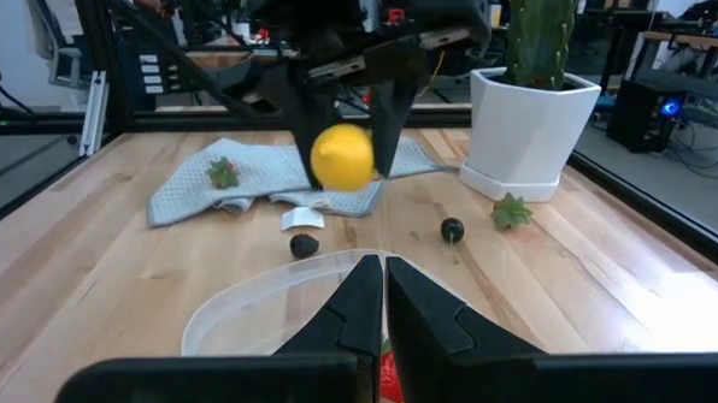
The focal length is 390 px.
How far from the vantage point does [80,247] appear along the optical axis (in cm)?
37.7

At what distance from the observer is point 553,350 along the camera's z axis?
11.10 inches

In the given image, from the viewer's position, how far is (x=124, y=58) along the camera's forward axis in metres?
0.656

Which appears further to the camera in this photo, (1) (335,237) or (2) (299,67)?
(1) (335,237)

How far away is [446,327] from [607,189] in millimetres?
550

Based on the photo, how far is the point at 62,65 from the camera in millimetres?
2942

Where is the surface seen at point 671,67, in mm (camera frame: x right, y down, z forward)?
(2771, -1185, 3492)

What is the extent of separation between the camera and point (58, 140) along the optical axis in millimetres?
649

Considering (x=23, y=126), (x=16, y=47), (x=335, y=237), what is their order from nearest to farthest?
(x=335, y=237) → (x=23, y=126) → (x=16, y=47)

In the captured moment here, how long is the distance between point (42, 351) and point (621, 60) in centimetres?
464.0

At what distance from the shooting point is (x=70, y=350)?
26.9 cm

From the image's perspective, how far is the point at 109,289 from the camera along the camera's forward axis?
1.069 ft

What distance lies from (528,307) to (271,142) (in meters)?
0.486

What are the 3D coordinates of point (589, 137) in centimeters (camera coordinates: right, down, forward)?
(206.0, -57.1, 351.8)

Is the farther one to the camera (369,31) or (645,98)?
(645,98)

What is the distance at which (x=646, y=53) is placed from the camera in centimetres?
359.9

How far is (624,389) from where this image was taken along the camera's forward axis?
3.6 centimetres

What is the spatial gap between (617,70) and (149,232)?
4.508m

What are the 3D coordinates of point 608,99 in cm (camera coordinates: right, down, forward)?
(231.3, -94.8, 364.3)

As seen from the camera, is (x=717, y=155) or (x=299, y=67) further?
(x=717, y=155)

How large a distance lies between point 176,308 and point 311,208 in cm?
18.4

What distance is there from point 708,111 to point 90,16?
4102 millimetres

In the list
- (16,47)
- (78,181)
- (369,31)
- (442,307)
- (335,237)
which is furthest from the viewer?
(16,47)
